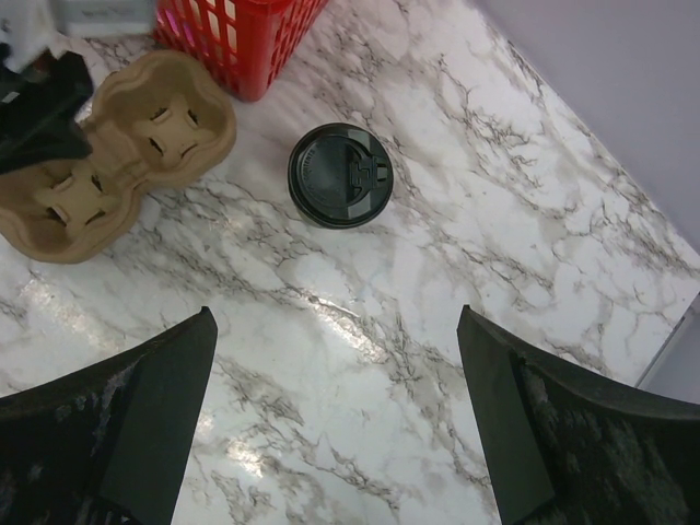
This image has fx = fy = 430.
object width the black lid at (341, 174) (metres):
0.085
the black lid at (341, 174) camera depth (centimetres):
35.4
